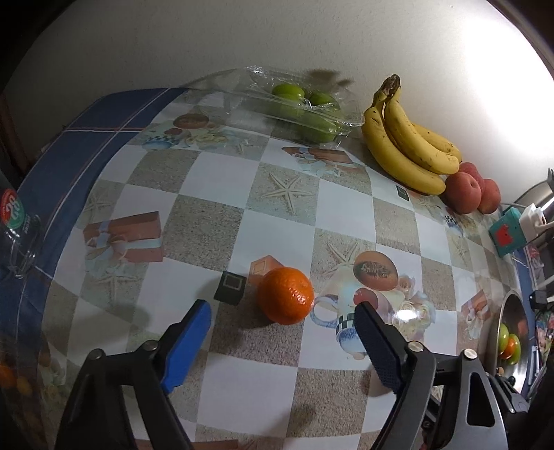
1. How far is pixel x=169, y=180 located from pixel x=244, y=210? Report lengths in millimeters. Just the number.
86
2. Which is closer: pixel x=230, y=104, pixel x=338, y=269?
pixel x=338, y=269
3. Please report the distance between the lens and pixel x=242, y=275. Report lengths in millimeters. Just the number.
164
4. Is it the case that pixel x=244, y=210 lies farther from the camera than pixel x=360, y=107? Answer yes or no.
no
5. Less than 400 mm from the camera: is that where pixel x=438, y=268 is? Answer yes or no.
yes
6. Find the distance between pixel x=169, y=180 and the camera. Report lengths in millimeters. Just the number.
186
